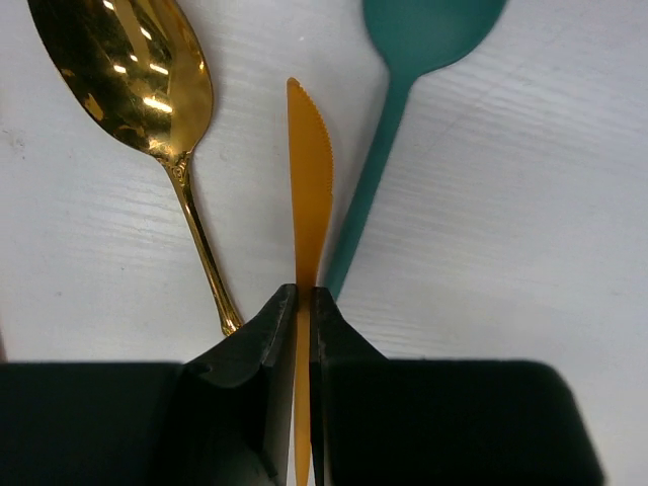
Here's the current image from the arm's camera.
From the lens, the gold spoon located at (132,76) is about 11.3 cm away.
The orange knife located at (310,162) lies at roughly 13.3 cm from the camera.
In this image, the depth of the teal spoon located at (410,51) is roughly 11.9 cm.
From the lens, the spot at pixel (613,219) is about 15.9 cm away.
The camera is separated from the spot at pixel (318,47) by 12.5 cm.
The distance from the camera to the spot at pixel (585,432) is 3.0 cm.
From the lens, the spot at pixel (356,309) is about 17.4 cm away.
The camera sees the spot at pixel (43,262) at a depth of 15.6 cm.
